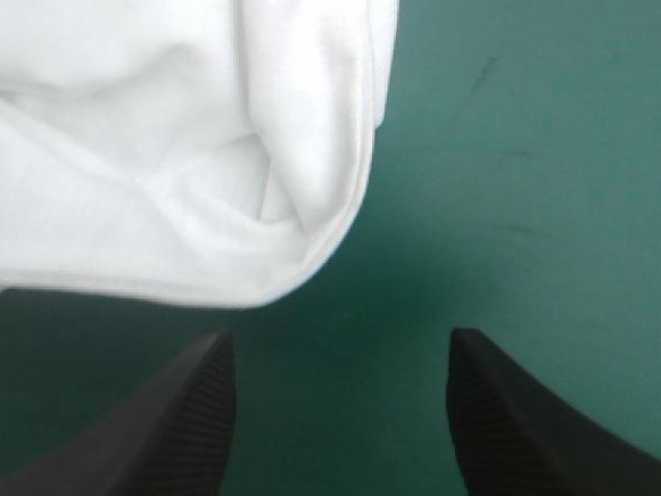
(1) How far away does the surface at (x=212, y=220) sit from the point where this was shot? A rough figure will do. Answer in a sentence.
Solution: The surface at (x=212, y=220) lies at roughly 0.16 m from the camera.
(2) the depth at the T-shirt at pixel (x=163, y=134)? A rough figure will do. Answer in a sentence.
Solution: The z-distance from the camera to the T-shirt at pixel (x=163, y=134) is 0.16 m.
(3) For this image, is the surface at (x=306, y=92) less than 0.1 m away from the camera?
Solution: no
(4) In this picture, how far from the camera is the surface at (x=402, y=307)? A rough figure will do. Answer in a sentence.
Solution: The camera sees the surface at (x=402, y=307) at a depth of 0.17 m.
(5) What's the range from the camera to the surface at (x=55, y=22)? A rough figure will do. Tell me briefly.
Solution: The surface at (x=55, y=22) is at a depth of 0.15 m.
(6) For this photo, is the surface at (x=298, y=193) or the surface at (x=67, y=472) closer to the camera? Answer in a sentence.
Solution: Comparing the surface at (x=298, y=193) and the surface at (x=67, y=472), the smaller distance from the camera belongs to the surface at (x=67, y=472).
